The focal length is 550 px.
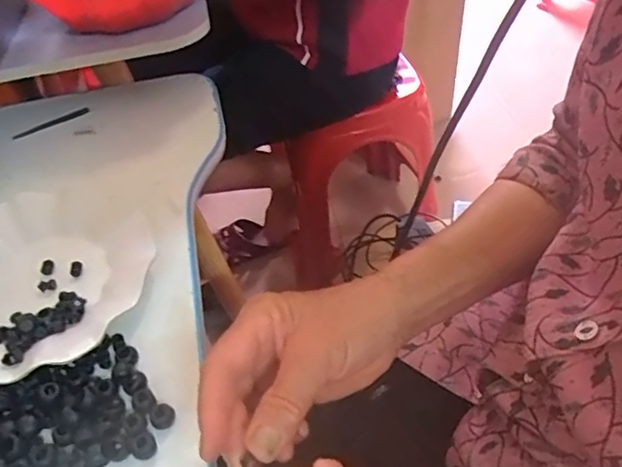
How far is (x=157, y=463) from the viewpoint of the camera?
0.345m

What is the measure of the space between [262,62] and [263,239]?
19.40 inches

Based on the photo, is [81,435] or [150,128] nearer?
[81,435]

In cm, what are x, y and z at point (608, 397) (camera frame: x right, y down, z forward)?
(15.7, 8.7, 28.5)

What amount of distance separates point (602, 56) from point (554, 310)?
14.5 centimetres

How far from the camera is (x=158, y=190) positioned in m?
0.503

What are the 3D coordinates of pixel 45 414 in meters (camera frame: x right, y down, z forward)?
(-0.171, 0.117, 0.362)

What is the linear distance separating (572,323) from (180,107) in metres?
0.455

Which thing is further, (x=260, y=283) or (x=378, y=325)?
(x=260, y=283)

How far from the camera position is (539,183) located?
1.253 feet

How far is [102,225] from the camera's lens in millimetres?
468

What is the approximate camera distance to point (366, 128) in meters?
0.964

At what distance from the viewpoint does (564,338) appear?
1.007ft

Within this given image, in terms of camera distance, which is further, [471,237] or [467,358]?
[467,358]

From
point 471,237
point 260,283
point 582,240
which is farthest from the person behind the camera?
point 260,283

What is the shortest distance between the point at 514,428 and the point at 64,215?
0.395m

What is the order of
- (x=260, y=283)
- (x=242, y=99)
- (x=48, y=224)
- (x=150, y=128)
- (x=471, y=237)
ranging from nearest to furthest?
(x=471, y=237), (x=48, y=224), (x=150, y=128), (x=242, y=99), (x=260, y=283)

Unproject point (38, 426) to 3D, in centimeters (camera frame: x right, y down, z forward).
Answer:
(-17.1, 12.2, 35.3)

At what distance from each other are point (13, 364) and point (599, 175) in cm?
39.0

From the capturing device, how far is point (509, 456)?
1.173ft

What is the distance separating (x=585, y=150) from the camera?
0.999 feet

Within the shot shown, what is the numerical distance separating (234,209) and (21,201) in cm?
78.3

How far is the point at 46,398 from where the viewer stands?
36.1cm
